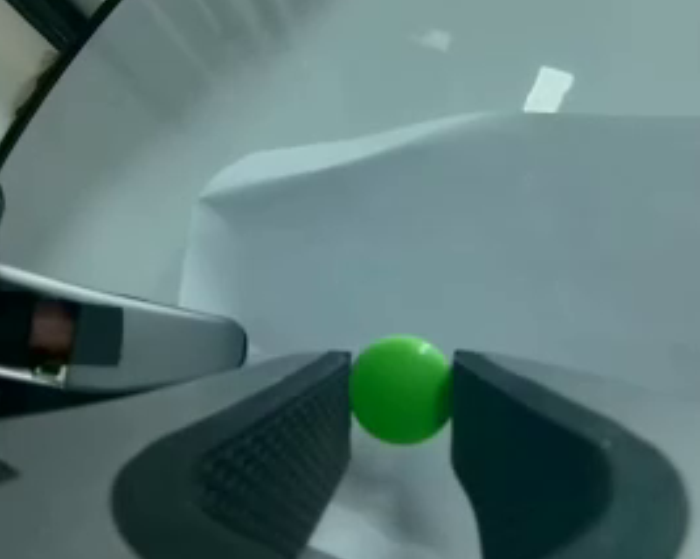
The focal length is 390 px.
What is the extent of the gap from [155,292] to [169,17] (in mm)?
206

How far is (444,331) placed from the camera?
16.7 centimetres

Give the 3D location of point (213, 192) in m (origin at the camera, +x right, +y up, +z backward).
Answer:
(-0.073, 0.043, -0.204)

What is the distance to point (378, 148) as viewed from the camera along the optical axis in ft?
0.618

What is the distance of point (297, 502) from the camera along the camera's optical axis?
0.094 m

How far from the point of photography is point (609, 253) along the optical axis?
15.6cm

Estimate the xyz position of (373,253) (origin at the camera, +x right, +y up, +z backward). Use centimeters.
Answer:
(1.0, 1.1, -17.7)

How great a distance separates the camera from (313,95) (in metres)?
0.203

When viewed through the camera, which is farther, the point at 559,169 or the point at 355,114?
the point at 355,114

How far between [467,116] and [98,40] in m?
0.297

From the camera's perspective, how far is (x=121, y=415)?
0.069 m

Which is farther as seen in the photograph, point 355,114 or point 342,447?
point 355,114

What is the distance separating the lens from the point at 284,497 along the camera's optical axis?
88 mm

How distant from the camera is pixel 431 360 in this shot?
0.124m

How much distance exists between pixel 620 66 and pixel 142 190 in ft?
0.930

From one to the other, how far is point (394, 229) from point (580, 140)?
0.339 ft

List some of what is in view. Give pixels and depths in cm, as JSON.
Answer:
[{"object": "round green magnet", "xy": [402, 392], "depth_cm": 12.5}]

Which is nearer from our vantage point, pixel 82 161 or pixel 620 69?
pixel 620 69
